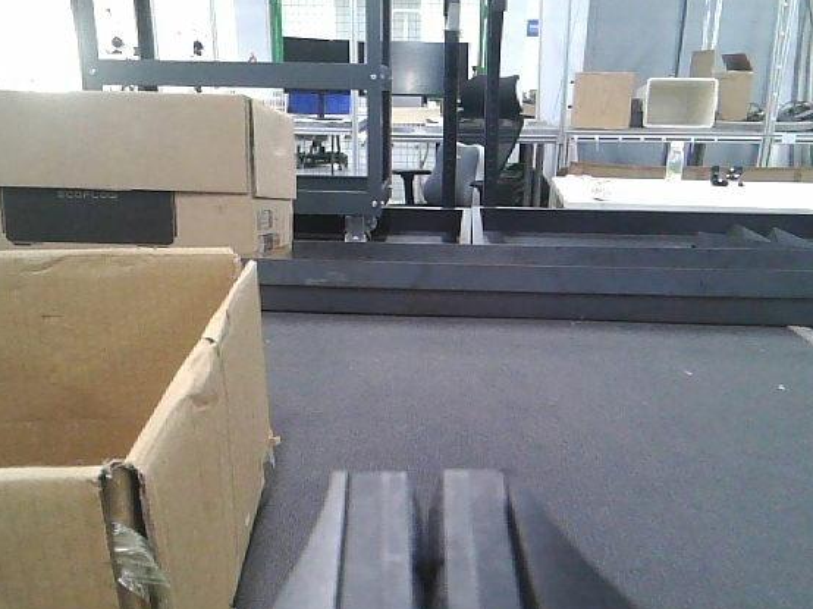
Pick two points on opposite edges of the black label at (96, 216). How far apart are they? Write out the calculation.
Actual size ≈ 23.9 cm
Edge pixels: (3, 215), (173, 217)
Size in pixels = √((173 - 3)² + (217 - 215)²) = 170 px
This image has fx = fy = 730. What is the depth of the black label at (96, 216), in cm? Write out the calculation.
Distance = focal length × actual size / size in pixels = 730 × 23.9 / 170 = 102.6 cm
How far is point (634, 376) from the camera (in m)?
0.83
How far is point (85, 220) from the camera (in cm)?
102.1
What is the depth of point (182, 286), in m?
0.55
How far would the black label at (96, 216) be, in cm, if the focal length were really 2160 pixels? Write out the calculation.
Distance = focal length × actual size / size in pixels = 2160 × 23.9 / 170 = 303.7 cm
